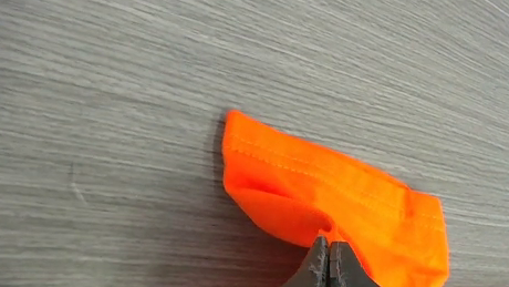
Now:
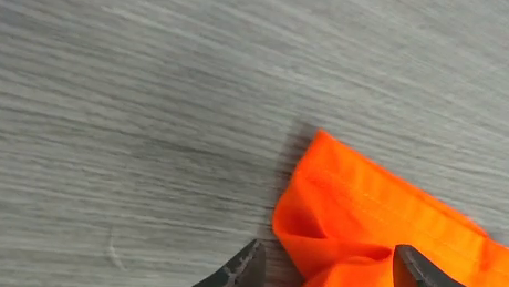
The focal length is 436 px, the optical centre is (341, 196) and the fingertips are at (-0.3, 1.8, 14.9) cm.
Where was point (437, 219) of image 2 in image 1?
[360, 175]
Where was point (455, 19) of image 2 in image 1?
out of view
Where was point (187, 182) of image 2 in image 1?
[136, 128]
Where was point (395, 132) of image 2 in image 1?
[312, 89]
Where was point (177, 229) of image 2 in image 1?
[130, 169]
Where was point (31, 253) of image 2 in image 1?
[3, 186]
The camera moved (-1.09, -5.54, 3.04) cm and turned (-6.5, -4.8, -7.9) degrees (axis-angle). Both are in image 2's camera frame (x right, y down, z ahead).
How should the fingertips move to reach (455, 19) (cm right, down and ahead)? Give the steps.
In image 1: out of view, so can't triangulate
Depth ≈ 20.4 cm
Right of the camera = (x − centre x) × depth ÷ focal length = (455 − 341) × 20.4 ÷ 436 = 5.3 cm
Down from the camera = (y − centre y) × depth ÷ focal length = (19 − 196) × 20.4 ÷ 436 = -8.3 cm
From the fingertips = (right, down, depth) − fingertips = (5.3, -8.3, 20.4) − (-0.3, 1.8, 14.9) = (5.6, -10.1, 5.5) cm
If I closed now, would that point be between the fingertips? no
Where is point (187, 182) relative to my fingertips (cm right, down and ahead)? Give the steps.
In image 1: (136, 128)
Lens distortion: small
With the camera's turn undone = (136, 128) rotated by (6.5, 4.8, 7.9) degrees = (188, 54)
Shift in y = 54 − 182 = -128 px
Pixels from centre = 54 − 196 = -142 px
Depth = (focal length × move down − pixels from centre × move ahead) ÷ shift = (436 × (-5.54) − (-142) × 3.04) ÷ (-128) = (-2415.44 − (-431.68)) ÷ (-128) = -1983.76 ÷ (-128) = 15.5 cm
Right of the camera = (x − centre x) × depth ÷ focal length = (187 − 341) × 15.5 ÷ 436 = -5.5 cm
Down from the camera = (y − centre y) × depth ÷ focal length = (182 − 196) × 15.5 ÷ 436 = -0.5 cm
From the fingertips = (right, down, depth) − fingertips = (-5.5, -0.5, 15.5) − (-0.3, 1.8, 14.9) = (-5.2, -2.3, 0.6) cm
If I closed now, would that point be between the fingertips? no
